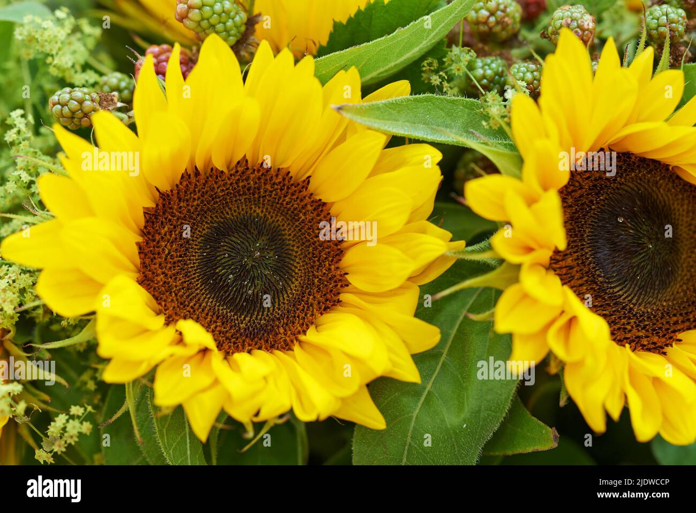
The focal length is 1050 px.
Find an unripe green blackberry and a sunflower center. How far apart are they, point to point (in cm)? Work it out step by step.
Unripe green blackberry: at (74, 106), depth ≈ 33.7 cm
Sunflower center: at (241, 257), depth ≈ 34.5 cm
Offset in the image plane ≈ 7.1 cm
Depth offset = 34.5 - 33.7 = 0.8 cm
Total distance = √(offset in the image plane² + depth offset²) = √(7.1² + 0.8²) = 7.1 cm
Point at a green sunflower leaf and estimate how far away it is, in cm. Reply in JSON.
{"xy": [445, 383], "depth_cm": 34.2}
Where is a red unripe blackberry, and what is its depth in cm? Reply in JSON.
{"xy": [164, 59], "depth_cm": 35.4}
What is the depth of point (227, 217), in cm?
34.7
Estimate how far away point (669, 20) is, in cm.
34.0
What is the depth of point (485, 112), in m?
0.320
